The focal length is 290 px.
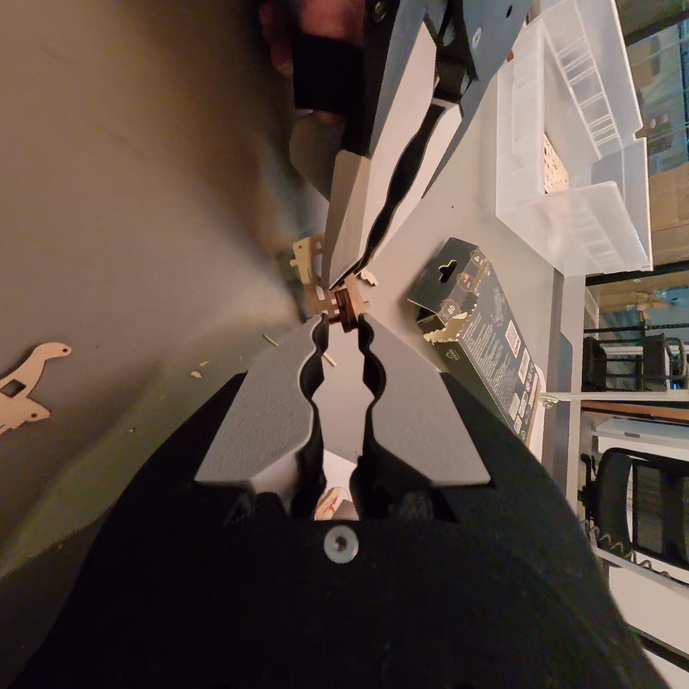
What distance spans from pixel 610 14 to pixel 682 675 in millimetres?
4493

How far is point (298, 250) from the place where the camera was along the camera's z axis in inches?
6.17

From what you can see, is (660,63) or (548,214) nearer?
(548,214)

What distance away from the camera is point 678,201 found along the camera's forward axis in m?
2.30

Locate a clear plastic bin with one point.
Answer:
(569, 150)

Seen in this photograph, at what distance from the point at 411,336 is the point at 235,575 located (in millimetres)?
202

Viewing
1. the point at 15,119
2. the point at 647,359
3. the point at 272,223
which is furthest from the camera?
the point at 647,359

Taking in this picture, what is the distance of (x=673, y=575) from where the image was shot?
160.1 centimetres

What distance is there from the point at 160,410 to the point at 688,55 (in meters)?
6.05

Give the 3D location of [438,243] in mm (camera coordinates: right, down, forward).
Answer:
(84, -91, 260)

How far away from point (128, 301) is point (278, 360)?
0.07 meters

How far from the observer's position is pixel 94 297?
0.11m

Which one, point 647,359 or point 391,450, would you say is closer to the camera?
point 391,450

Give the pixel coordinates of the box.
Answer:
(484, 336)

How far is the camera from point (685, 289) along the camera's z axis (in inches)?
123.37

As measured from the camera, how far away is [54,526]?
0.10m

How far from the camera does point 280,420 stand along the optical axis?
7.7cm

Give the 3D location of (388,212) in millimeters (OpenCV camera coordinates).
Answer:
(22, -67, 147)

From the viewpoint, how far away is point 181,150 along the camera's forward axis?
131 mm
